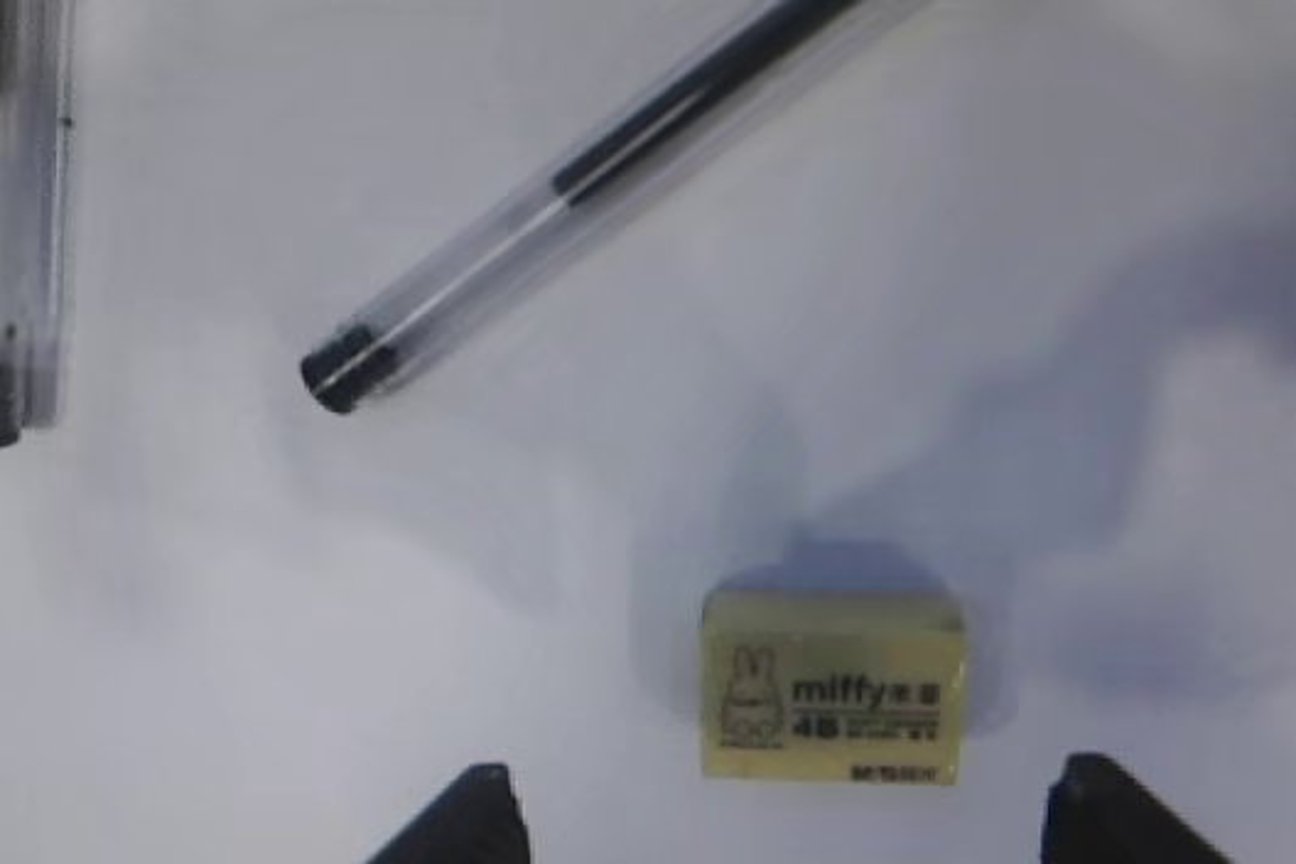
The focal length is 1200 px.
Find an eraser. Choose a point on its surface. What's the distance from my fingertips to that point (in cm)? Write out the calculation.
Where the fingertips would meet: pixel (776, 795), depth ≈ 12.1 cm
Eraser: pixel (833, 690), depth ≈ 14.4 cm
Ahead = object depth - fingertip depth = 14.4 - 12.1 = 2.3 cm
Right of the fingertips ≈ 0.7 cm
Down from the fingertips ≈ -0.8 cm
Total distance = √(ahead² + right² + down²) = √(2.3² + 0.7² + (-0.8)²) = 2.5 cm
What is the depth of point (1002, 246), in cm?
13.7
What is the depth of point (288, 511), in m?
0.153
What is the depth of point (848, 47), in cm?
13.1
